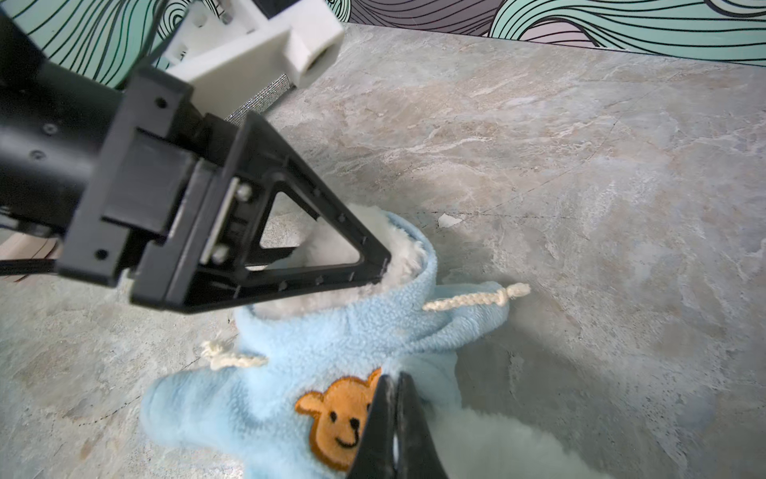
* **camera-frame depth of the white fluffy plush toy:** 11.4 cm
